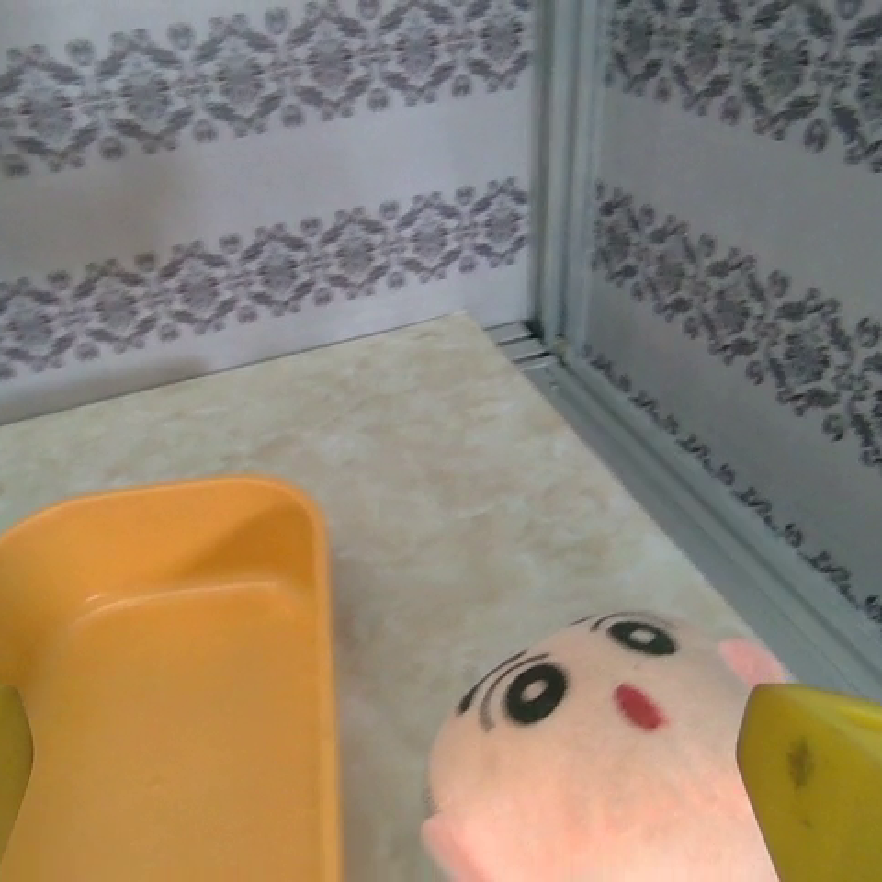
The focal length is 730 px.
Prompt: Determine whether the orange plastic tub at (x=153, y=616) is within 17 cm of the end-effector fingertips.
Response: No

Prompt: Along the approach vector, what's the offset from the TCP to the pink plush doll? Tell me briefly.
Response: The pink plush doll: 7.3 cm.

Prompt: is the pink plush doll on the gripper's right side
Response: Yes

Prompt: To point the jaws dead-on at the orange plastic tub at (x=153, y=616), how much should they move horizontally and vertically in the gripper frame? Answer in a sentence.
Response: Shift 11.6 cm left and 16.5 cm down.

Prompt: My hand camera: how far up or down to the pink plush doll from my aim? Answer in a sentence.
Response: The pink plush doll is 9.4 cm down.

